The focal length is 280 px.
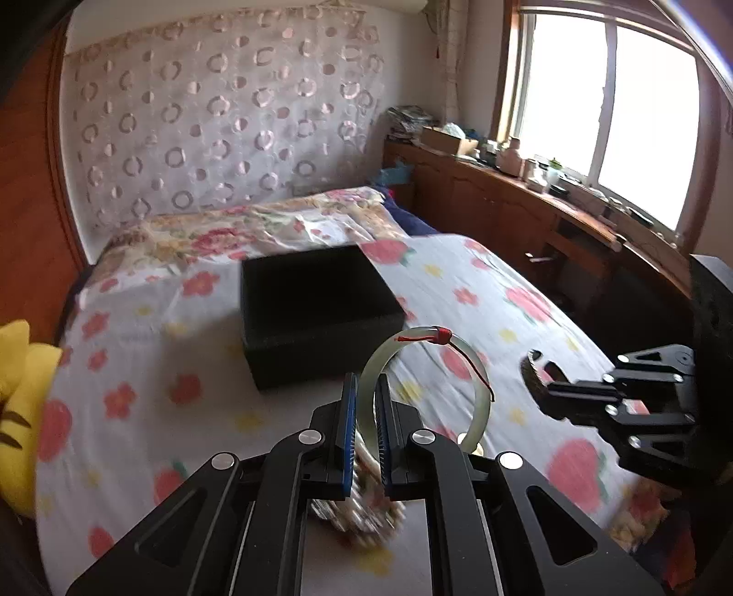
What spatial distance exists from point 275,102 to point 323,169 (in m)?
0.66

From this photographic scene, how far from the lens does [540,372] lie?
0.522ft

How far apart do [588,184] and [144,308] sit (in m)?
1.96

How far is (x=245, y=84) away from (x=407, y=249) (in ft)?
5.96

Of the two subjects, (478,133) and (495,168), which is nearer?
(495,168)

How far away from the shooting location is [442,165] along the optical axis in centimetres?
156.8

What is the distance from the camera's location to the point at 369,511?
13.7 centimetres

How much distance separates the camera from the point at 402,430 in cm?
8.5

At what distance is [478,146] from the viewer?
1567 mm

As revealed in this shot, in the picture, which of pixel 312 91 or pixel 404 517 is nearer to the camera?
pixel 404 517

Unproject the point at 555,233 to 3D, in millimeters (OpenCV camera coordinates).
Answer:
(880, -365, 1061)

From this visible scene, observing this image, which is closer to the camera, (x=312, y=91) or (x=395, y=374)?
(x=395, y=374)

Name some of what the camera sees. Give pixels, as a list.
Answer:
- pale green bangle (424, 385)

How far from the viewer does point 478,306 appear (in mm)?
332

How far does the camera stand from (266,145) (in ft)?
5.32

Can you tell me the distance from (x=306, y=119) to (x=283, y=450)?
2117 millimetres

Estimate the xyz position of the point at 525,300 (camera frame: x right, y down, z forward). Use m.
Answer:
(0.226, -0.016, 0.354)

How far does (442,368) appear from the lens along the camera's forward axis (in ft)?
0.83
